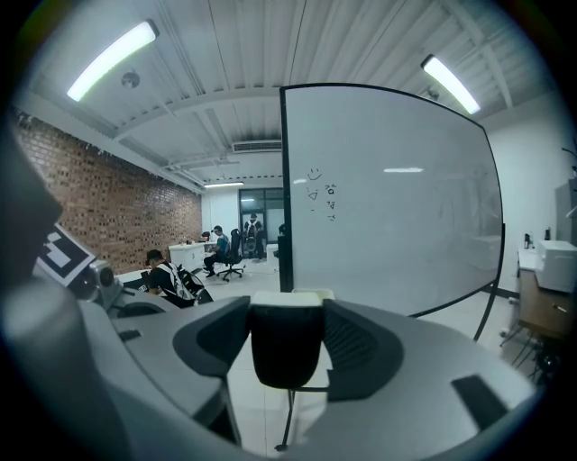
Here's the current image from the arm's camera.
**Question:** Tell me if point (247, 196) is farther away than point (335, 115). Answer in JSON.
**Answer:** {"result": true}

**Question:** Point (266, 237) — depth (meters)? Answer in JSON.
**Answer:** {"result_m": 3.54}

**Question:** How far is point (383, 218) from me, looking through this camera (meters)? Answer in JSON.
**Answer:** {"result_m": 0.36}

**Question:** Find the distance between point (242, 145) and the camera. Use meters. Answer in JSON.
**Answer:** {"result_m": 2.16}

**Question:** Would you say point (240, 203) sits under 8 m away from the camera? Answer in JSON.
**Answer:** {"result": true}

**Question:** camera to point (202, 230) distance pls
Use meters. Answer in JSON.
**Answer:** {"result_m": 3.66}

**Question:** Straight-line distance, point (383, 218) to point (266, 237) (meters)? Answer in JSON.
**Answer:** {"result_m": 3.30}

